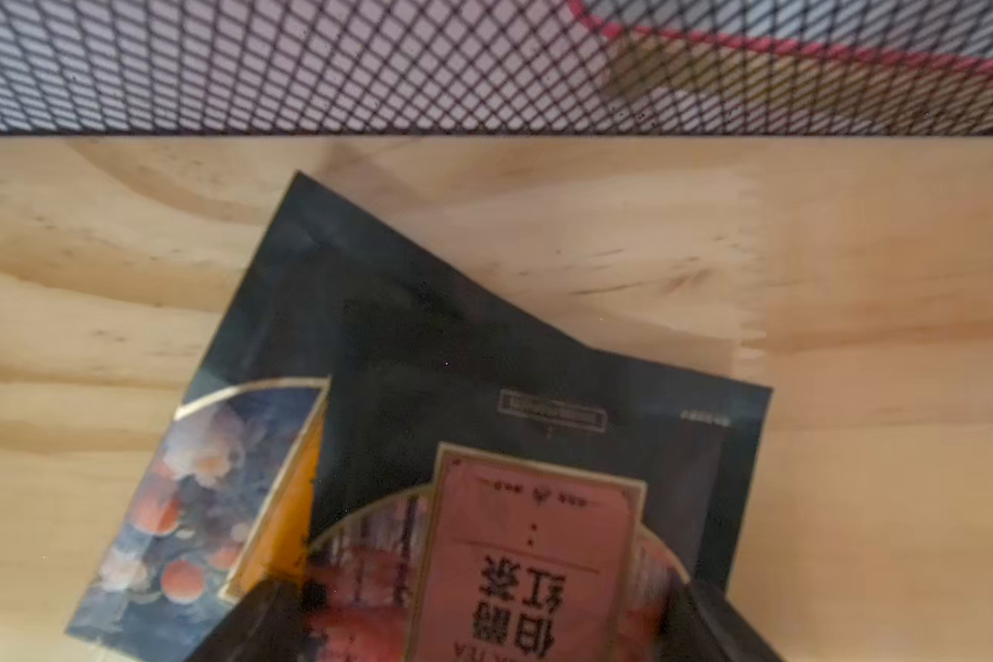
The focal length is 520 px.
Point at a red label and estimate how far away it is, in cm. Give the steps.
Position in the image: (531, 531)
Endpoints: (418, 586), (616, 622)
Size in pixels = √((616 − 418)² + (622 − 586)²) = 201 px
Real size ≈ 3.6 cm
Distance = focal length × real size ÷ size in pixels = 520 × 3.6 ÷ 201 = 9.3 cm
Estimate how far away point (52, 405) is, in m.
0.102
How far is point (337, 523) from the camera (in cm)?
9.5
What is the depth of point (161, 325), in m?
0.103
